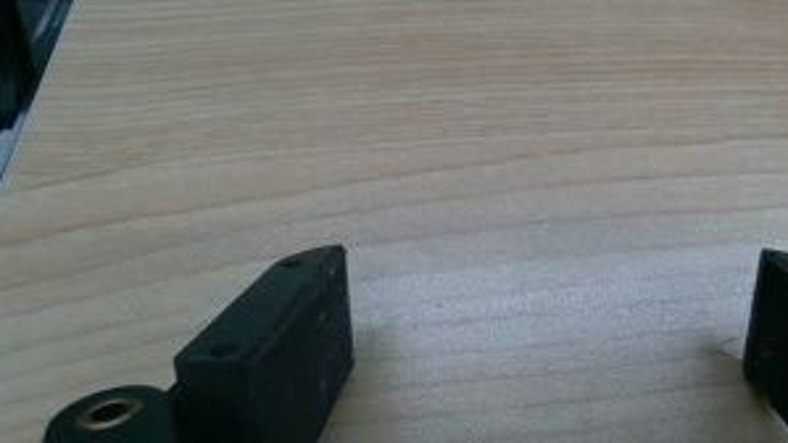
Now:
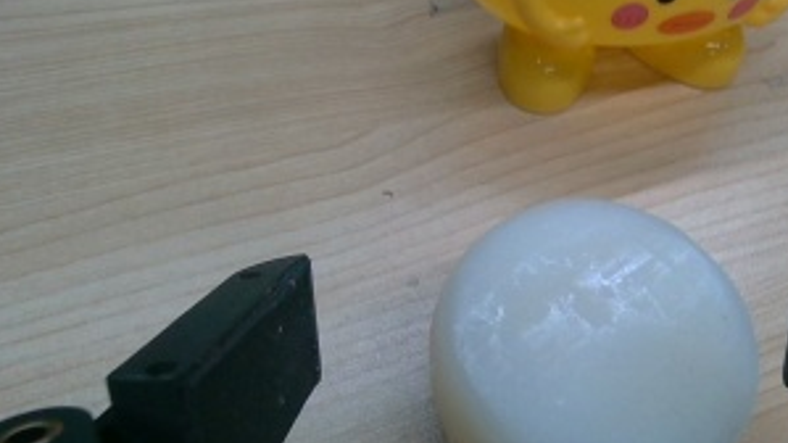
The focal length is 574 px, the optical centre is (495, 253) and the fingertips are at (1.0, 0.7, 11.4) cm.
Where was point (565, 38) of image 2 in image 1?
out of view
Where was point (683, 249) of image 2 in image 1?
out of view
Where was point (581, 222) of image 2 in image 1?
out of view
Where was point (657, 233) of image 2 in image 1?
out of view
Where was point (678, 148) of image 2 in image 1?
out of view
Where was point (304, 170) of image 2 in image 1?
[758, 160]
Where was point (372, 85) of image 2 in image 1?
out of view
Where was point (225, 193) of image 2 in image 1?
[659, 174]
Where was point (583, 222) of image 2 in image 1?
out of view
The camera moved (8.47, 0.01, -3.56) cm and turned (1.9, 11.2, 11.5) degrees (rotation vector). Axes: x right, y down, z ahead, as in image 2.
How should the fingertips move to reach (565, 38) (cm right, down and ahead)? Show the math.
Same point in image 1: out of view, so can't triangulate
Depth ≈ 16.0 cm
Right of the camera = (x − centre x) × depth ÷ focal length = (565 − 495) × 16.0 ÷ 574 = 2.0 cm
Down from the camera = (y − centre y) × depth ÷ focal length = (38 − 253) × 16.0 ÷ 574 = -6.0 cm
From the fingertips = (right, down, depth) − fingertips = (2.0, -6.0, 16.0) − (1.0, 0.7, 11.4) = (1.0, -6.7, 4.6) cm
Would the fingertips close on that exact spot? no
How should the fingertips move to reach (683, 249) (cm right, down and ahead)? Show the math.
Same point in image 1: out of view, so can't triangulate
Depth ≈ 11.9 cm
Right of the camera = (x − centre x) × depth ÷ focal length = (683 − 495) × 11.9 ÷ 574 = 3.9 cm
Down from the camera = (y − centre y) × depth ÷ focal length = (249 − 253) × 11.9 ÷ 574 = -0.1 cm
From the fingertips = (right, down, depth) − fingertips = (3.9, -0.1, 11.9) − (1.0, 0.7, 11.4) = (2.9, -0.8, 0.5) cm
Would the fingertips close on that exact spot? maybe
